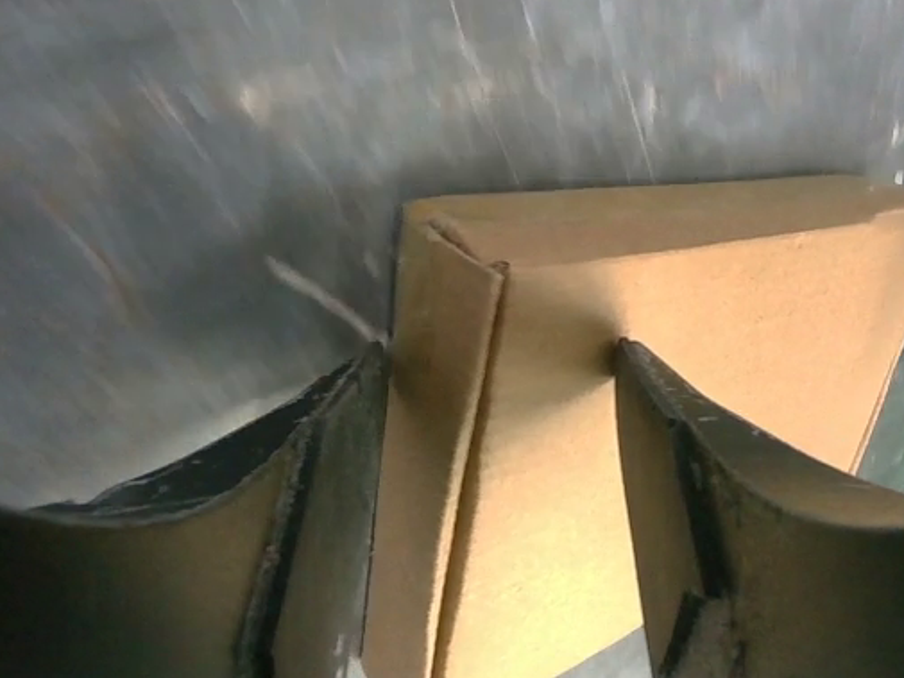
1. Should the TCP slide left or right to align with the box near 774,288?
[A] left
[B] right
[B] right
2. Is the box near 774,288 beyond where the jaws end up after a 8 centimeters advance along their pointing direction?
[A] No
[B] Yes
[A] No
